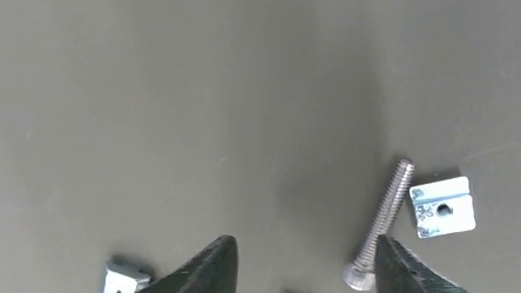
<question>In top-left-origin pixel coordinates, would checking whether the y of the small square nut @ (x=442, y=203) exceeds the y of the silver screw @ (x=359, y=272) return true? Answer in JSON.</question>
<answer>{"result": "no"}</answer>
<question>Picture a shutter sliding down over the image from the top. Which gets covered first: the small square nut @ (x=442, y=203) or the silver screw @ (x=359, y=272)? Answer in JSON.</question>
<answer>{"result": "the small square nut"}</answer>
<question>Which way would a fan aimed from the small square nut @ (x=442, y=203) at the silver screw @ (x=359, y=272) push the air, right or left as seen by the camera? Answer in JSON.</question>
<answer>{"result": "left"}</answer>
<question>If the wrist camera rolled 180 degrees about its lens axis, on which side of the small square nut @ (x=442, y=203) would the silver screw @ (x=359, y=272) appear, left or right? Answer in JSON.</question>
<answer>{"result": "right"}</answer>
